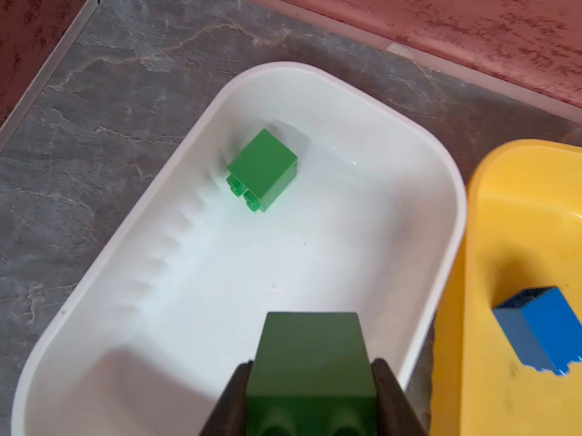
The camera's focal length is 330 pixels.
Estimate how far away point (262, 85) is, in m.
0.21
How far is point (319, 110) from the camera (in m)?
0.23
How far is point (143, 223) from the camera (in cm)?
18.3
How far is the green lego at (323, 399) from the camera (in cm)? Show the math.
Real size: about 2.8 cm
Endpoints: (246, 399), (376, 399)
Apparent size = 376 - 246 = 130 px
Depth = focal length * real size / apparent size = 330 * 2.8 / 130 = 7.1 cm
